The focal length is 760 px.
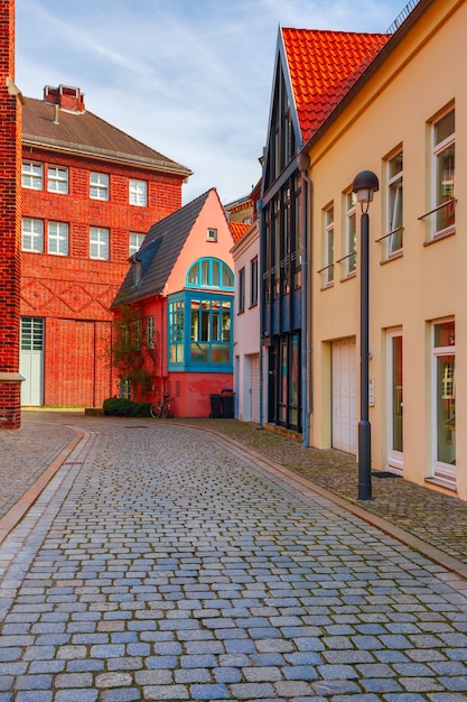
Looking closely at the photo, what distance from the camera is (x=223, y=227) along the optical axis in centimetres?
3145

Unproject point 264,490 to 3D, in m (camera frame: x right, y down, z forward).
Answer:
(0.39, 1.74, 9.53)

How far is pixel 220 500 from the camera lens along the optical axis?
28.6 ft

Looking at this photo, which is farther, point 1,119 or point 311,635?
point 1,119

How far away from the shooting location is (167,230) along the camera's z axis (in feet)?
114

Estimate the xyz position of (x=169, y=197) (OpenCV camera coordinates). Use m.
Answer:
(-3.34, -7.99, 39.97)

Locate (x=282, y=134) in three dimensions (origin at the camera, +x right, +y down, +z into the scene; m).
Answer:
(1.25, -5.51, 19.44)

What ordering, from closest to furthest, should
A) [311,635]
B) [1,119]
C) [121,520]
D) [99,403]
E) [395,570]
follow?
[311,635], [395,570], [121,520], [1,119], [99,403]

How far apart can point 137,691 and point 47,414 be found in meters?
26.9

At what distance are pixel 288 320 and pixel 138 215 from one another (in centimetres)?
2254

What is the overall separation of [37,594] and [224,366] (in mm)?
24256

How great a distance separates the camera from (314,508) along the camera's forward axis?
819 cm

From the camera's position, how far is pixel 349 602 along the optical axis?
189 inches

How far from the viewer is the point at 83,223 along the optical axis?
37.2m

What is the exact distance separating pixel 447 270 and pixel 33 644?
716 centimetres

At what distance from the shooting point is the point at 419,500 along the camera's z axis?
8.76 metres

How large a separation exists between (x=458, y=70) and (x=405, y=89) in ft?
5.59

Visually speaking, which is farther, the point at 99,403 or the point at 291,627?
the point at 99,403

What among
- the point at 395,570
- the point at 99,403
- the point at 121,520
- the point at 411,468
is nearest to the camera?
the point at 395,570

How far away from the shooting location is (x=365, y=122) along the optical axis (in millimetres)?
12828

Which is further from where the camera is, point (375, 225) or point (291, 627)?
point (375, 225)

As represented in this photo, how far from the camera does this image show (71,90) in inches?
1620

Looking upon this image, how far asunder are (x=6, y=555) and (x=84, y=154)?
3359 centimetres
